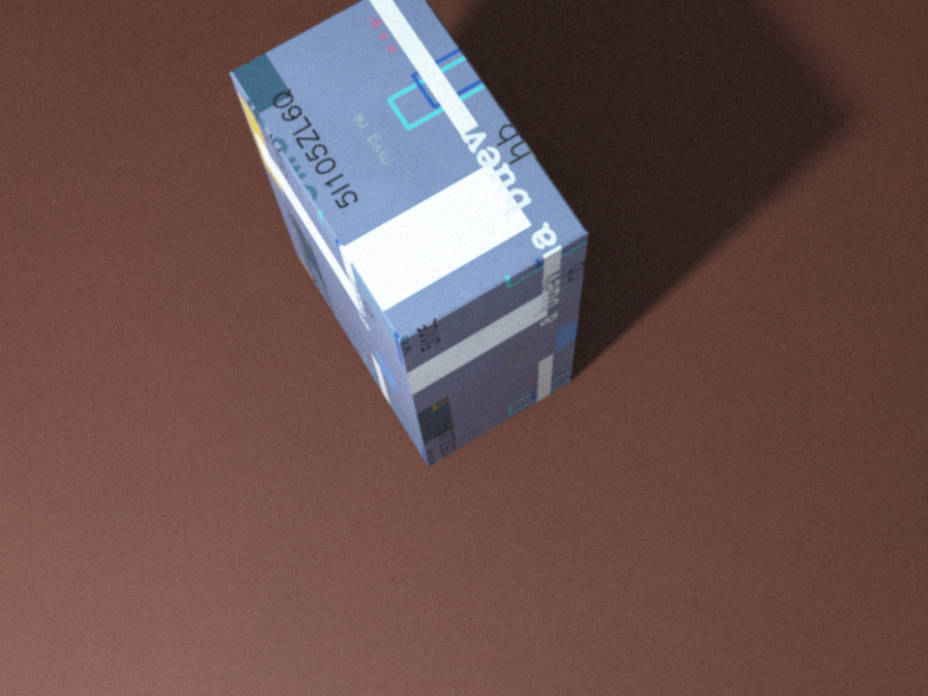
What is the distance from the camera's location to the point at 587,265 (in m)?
0.601

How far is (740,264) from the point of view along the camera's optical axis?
0.599m

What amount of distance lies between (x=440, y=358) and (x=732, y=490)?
161 millimetres

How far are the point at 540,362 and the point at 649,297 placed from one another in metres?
0.080

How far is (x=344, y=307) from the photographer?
1.761 ft

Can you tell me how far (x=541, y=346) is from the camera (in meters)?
0.518

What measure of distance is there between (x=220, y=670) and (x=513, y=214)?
0.732 feet

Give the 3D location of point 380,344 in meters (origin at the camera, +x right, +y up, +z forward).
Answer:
(-0.028, 0.001, 0.488)

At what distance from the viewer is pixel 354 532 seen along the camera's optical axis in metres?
0.569

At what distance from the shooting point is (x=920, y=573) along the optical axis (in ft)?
1.828

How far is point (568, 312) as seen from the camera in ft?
1.643

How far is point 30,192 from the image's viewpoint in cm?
61.9

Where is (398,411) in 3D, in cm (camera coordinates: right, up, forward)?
(-2.5, -2.4, 56.4)

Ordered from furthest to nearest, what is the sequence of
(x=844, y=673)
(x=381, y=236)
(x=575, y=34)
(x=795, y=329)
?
(x=575, y=34) → (x=795, y=329) → (x=844, y=673) → (x=381, y=236)

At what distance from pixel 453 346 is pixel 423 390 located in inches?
1.10

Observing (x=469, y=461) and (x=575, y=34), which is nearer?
(x=469, y=461)

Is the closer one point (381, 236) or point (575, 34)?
point (381, 236)
